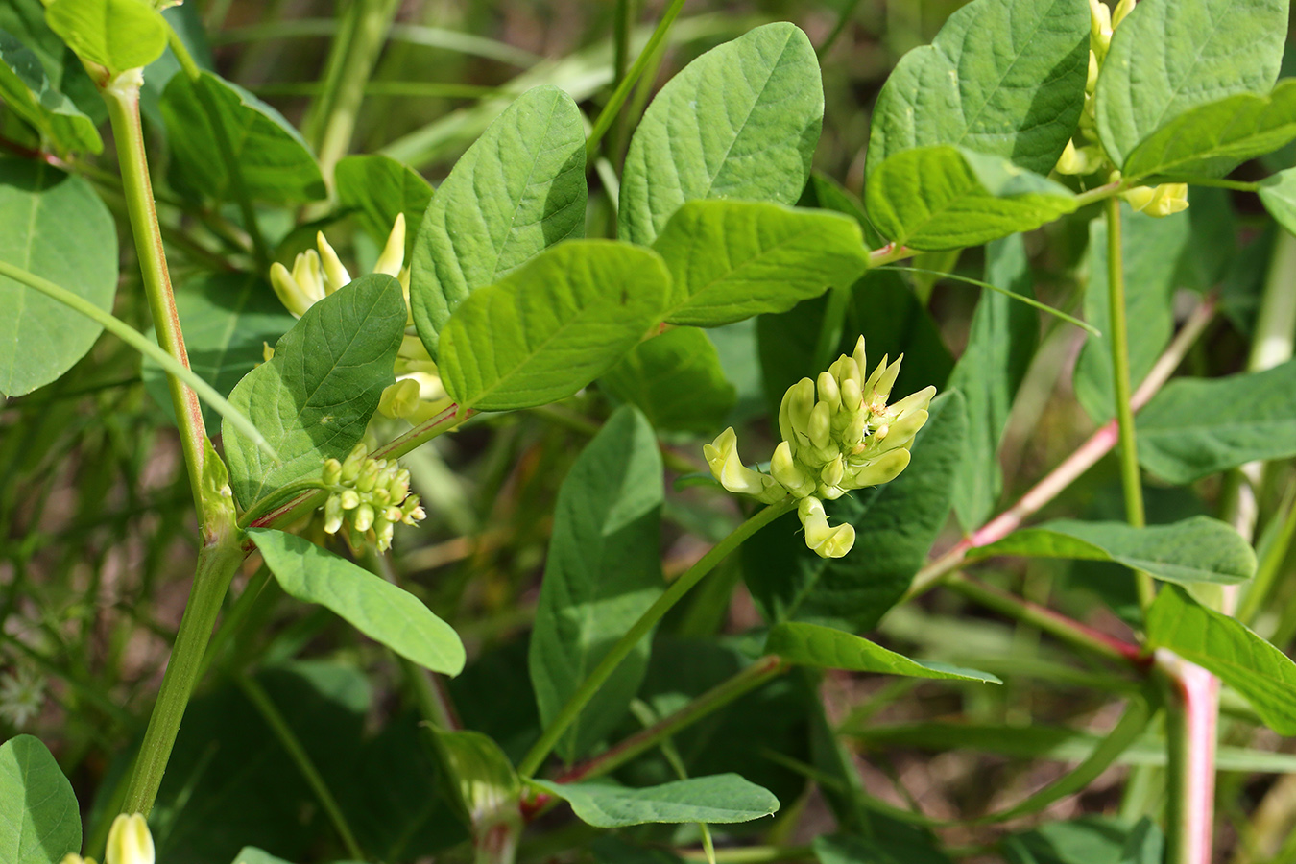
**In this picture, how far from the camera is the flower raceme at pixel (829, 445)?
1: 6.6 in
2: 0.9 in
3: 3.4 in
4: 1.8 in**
1

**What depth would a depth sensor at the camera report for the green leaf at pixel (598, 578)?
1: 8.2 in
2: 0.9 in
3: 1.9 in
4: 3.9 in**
1

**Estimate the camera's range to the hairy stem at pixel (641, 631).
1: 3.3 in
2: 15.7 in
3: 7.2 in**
3

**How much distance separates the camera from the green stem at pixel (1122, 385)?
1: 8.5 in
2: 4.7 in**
1

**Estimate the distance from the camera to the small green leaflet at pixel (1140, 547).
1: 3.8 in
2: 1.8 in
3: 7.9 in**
3

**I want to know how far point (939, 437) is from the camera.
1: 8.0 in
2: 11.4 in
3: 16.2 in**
1

